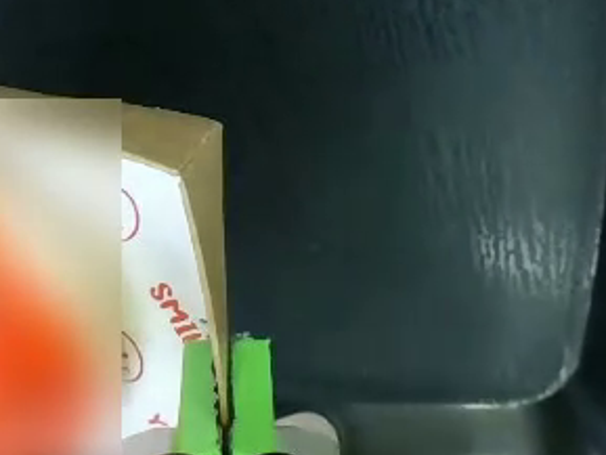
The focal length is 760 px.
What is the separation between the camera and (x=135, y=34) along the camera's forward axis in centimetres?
19.9

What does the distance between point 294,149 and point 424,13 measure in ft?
0.177

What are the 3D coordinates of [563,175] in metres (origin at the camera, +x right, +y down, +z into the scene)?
(0.075, -0.014, 0.209)

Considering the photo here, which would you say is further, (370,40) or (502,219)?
(502,219)

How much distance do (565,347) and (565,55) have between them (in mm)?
102

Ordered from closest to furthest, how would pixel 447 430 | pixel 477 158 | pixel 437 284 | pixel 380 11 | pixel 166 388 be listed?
pixel 166 388, pixel 380 11, pixel 477 158, pixel 437 284, pixel 447 430

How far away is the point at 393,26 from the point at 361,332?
10.3cm

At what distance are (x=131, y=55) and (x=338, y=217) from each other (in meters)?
0.076

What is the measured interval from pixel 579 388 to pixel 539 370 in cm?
1.6

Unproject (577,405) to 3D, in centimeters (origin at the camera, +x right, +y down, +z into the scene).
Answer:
(9.5, 6.1, 24.6)

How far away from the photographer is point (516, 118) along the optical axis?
0.202 m

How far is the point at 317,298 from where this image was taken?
24.3 cm

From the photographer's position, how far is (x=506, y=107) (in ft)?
0.656

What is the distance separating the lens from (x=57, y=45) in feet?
0.666

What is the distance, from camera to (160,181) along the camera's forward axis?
0.437 feet

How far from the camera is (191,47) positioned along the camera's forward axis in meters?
0.200

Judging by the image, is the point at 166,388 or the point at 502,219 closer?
the point at 166,388

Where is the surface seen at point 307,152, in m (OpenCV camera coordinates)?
(0.001, -0.021, 0.214)

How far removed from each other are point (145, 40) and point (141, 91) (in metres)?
0.015

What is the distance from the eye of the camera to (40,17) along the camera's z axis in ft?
0.653

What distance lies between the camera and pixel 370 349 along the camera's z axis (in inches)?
9.94

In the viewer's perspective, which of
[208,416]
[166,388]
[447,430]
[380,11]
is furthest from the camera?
[447,430]

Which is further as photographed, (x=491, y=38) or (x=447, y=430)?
(x=447, y=430)
